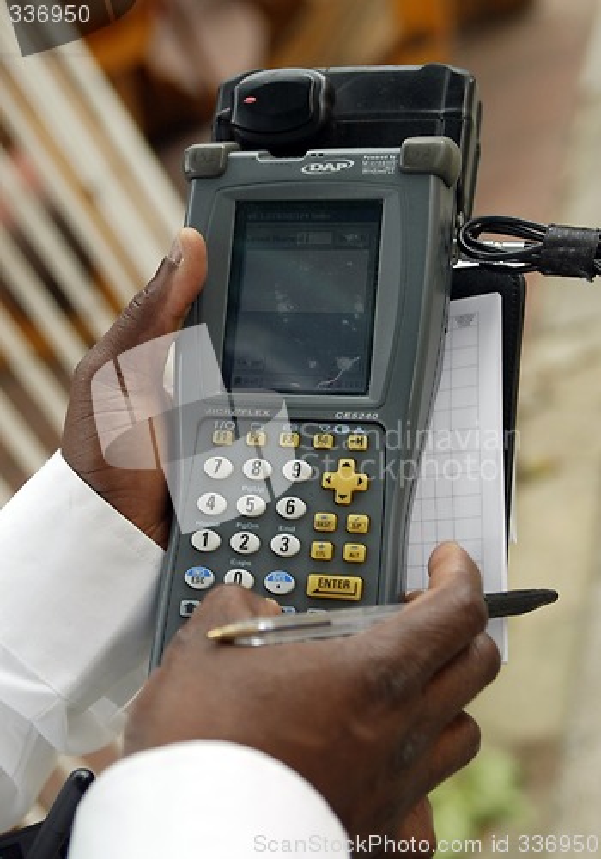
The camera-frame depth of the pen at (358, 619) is 65.4cm.
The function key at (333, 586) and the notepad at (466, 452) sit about 7.5cm from each other.
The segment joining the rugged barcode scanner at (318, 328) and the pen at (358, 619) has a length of 14.1cm.
